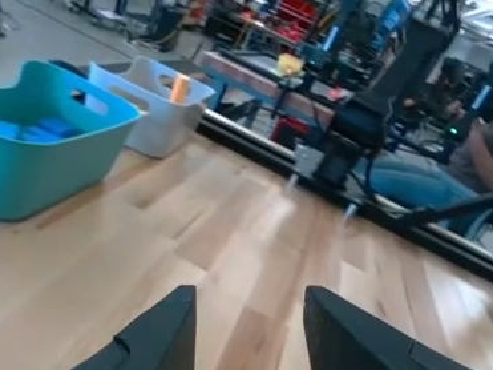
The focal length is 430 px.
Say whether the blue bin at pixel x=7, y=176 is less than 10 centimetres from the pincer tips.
Nope
